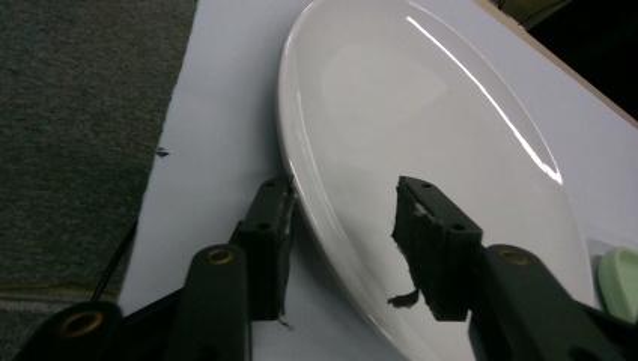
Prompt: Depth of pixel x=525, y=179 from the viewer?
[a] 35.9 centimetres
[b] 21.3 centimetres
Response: b

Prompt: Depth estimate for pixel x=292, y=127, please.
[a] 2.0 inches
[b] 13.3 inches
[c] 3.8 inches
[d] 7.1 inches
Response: c

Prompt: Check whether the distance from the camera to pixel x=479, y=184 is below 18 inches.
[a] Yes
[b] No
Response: a

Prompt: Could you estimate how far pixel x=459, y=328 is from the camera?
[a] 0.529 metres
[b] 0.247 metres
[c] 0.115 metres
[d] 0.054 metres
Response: c

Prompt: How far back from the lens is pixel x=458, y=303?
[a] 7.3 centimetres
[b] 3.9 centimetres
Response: a

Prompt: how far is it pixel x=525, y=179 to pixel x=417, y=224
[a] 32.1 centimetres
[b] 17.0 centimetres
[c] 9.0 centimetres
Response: b

